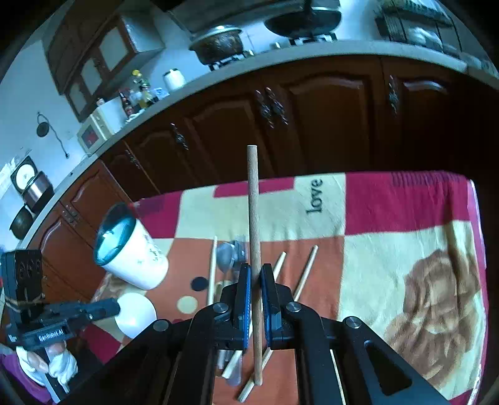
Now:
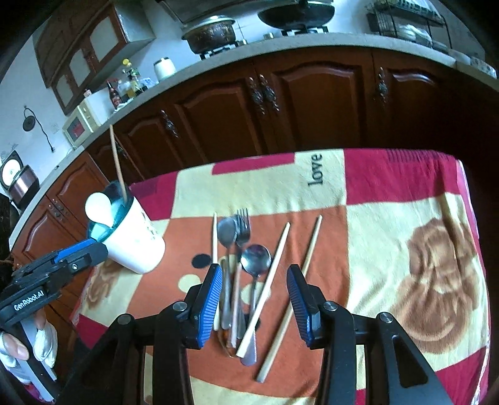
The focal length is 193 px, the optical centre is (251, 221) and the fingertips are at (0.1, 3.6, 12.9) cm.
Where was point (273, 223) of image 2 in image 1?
[270, 251]
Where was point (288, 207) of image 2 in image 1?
[285, 235]
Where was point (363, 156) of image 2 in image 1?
[365, 181]
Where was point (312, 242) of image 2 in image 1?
[305, 274]
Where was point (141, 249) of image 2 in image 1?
[145, 266]
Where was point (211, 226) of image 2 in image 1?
[210, 249]
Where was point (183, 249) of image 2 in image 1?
[183, 270]
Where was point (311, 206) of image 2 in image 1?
[308, 235]
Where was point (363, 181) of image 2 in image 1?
[364, 208]
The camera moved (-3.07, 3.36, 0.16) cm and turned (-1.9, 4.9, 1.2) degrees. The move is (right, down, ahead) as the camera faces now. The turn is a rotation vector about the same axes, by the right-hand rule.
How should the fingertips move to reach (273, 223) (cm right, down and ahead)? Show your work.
Same point in image 1: (270, 251)
Lens distortion: small
Without the rotation = (270, 251) rotated by (1.9, -4.9, -1.2) degrees = (254, 244)
Shift in y = 244 - 223 = 21 px
Pixels from centre = 244 - 221 = 23 px
Depth = (focal length * move down - pixels from centre * move ahead) / shift = (193 * 3.36 - 23 * 0.16) / 21 = (648.48 - 3.68) / 21 = 644.8 / 21 = 30.7 cm
Right of the camera = (x - centre x) * depth / focal length = (273 - 251) * 30.7 / 193 = 3.5 cm
Down from the camera = (y - centre y) * depth / focal length = (223 - 221) * 30.7 / 193 = 0.3 cm
From the fingertips = (right, down, depth) - fingertips = (3.5, 0.3, 30.7) - (0.1, 3.6, 12.9) = (3.4, -3.3, 17.8) cm
Is that point where the fingertips would close? no
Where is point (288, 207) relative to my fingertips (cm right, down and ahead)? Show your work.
Same point in image 1: (285, 235)
Lens distortion: small
Without the rotation = (285, 235) rotated by (1.9, -4.9, -1.2) degrees = (268, 228)
Shift in y = 228 - 207 = 21 px
Pixels from centre = 228 - 221 = 7 px
Depth = (focal length * move down - pixels from centre * move ahead) / shift = (193 * 3.36 - 7 * 0.16) / 21 = (648.48 - 1.12) / 21 = 647.36 / 21 = 30.8 cm
Right of the camera = (x - centre x) * depth / focal length = (288 - 251) * 30.8 / 193 = 5.9 cm
Down from the camera = (y - centre y) * depth / focal length = (207 - 221) * 30.8 / 193 = -2.2 cm
From the fingertips = (right, down, depth) - fingertips = (5.9, -2.2, 30.8) - (0.1, 3.6, 12.9) = (5.8, -5.8, 17.9) cm
Is that point where the fingertips would close? no
